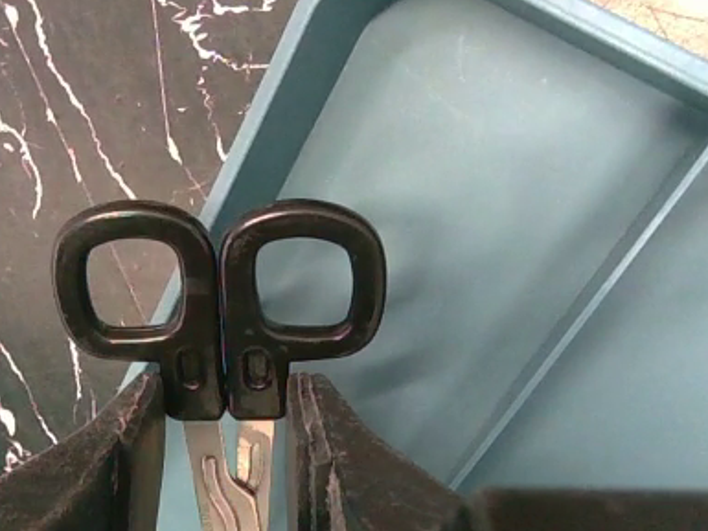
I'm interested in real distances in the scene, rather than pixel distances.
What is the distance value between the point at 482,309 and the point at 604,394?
32 millimetres

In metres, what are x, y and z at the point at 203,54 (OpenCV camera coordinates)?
(-0.038, -0.054, 0.183)

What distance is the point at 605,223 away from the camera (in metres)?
0.159

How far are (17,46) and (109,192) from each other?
2.00 inches

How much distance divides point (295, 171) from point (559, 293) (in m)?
0.067

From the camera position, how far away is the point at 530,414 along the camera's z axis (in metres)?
0.170

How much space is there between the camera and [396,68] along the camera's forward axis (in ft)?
0.548

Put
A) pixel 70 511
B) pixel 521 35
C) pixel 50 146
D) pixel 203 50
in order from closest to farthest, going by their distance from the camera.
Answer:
pixel 70 511 → pixel 521 35 → pixel 203 50 → pixel 50 146

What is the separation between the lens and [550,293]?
16.4cm

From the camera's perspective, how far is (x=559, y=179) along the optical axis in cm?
16.0

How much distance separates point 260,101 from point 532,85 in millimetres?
57

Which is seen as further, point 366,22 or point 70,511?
point 366,22

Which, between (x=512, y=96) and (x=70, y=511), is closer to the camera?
(x=70, y=511)

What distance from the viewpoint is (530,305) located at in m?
0.166

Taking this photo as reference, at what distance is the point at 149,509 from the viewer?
10.5 centimetres

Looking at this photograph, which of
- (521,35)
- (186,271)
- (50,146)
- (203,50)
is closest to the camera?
(186,271)

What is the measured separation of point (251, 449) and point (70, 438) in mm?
59

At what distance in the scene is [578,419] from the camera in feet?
0.548

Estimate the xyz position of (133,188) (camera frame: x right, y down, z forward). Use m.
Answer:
(-0.061, -0.021, 0.196)

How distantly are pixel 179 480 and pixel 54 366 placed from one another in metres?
0.054

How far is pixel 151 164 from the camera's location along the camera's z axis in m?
0.193

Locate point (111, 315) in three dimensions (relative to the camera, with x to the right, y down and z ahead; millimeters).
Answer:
(-71, 14, 206)
